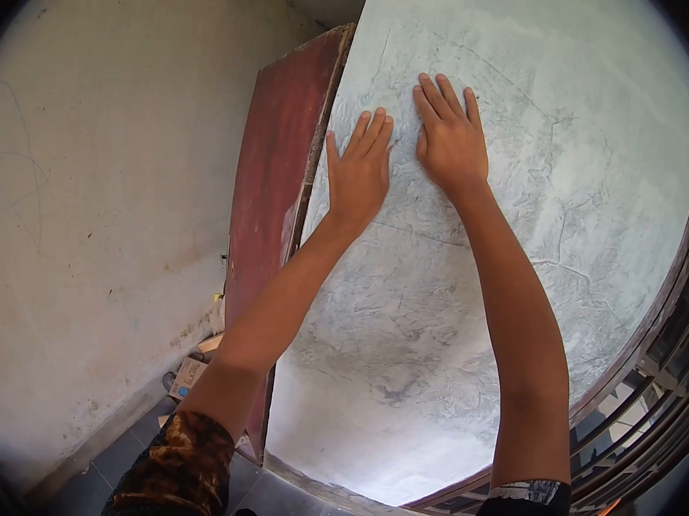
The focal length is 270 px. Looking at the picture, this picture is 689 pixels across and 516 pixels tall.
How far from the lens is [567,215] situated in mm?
266

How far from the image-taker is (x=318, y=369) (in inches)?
21.66

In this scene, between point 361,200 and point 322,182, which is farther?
point 322,182

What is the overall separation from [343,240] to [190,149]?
119.7cm

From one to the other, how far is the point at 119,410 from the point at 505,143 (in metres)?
2.062

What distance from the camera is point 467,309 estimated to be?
1.237ft

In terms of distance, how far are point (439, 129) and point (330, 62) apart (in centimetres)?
23.8

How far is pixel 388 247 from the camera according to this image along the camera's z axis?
39.6cm

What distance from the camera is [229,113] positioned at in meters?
1.200

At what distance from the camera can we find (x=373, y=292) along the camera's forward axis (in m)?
0.434

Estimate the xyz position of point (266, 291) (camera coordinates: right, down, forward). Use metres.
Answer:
(-0.095, 0.040, 0.309)

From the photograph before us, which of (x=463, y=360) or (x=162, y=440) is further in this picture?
(x=463, y=360)

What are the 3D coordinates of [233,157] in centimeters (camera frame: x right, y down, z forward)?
(-64.9, -60.1, 138.7)

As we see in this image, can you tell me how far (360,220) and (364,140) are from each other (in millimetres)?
107

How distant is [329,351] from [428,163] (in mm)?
399

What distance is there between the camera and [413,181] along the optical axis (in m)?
0.347

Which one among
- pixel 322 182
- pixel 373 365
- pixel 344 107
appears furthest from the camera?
pixel 373 365

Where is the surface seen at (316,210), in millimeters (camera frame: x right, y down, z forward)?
(-44, -77, 420)

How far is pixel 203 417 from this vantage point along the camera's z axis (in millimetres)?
196

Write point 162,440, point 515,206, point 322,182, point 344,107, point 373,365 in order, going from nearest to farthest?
1. point 162,440
2. point 515,206
3. point 344,107
4. point 322,182
5. point 373,365

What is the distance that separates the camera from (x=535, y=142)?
0.837 ft

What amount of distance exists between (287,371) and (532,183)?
633mm

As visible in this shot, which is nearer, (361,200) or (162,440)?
(162,440)
